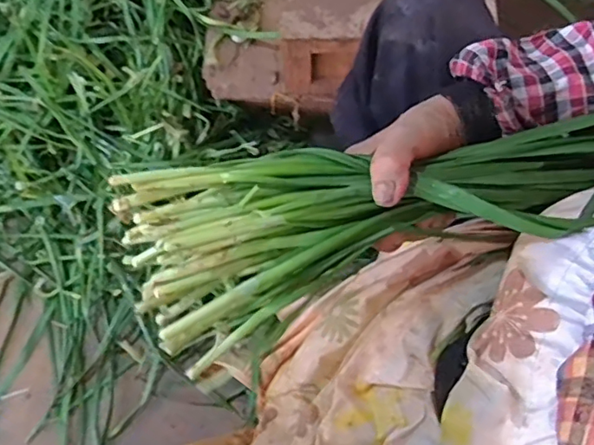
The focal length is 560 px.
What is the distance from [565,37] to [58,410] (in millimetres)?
790

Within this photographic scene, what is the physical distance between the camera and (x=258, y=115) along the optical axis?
0.91 m

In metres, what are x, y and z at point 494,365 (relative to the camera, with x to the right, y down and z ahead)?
(0.113, 0.082, 0.316)

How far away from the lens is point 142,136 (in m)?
0.81

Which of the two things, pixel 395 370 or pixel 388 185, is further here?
pixel 395 370

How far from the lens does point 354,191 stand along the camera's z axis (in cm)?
34.0

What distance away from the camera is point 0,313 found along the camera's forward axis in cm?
85.5

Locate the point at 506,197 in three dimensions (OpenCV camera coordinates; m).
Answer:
(0.141, -0.017, 0.369)

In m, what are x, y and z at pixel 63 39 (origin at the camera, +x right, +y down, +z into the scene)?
(-0.332, -0.262, 0.817)

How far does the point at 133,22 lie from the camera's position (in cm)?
82.9

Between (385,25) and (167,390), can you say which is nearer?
(385,25)

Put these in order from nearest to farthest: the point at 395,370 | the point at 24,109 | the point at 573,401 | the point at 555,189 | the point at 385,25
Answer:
the point at 573,401, the point at 555,189, the point at 395,370, the point at 385,25, the point at 24,109

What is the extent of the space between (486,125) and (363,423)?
0.25 meters

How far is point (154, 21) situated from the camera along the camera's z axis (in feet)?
2.68

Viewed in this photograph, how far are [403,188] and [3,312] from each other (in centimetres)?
73.8

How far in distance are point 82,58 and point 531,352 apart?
29.18 inches

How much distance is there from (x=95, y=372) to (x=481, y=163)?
0.67 metres

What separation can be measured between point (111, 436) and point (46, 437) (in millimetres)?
91

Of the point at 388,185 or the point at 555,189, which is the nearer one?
the point at 388,185

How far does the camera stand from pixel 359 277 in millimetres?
552

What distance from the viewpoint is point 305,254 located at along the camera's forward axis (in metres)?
0.35

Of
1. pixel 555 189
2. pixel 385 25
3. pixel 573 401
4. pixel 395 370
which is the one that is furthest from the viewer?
pixel 385 25

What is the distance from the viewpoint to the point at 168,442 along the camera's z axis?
81.7 centimetres
